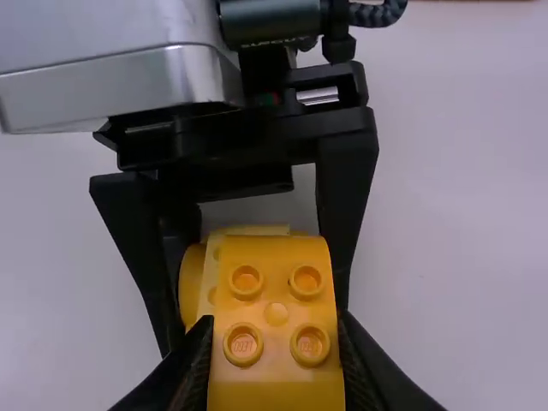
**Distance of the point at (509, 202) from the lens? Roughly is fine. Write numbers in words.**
Nineteen centimetres

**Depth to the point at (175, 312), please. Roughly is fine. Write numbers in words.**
Thirteen centimetres

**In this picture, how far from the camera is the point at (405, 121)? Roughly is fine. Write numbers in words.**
Twenty-four centimetres

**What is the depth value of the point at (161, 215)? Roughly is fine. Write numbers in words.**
Twelve centimetres

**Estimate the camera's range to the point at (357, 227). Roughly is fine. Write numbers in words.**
Eleven centimetres

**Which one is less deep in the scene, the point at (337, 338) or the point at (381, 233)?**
The point at (337, 338)

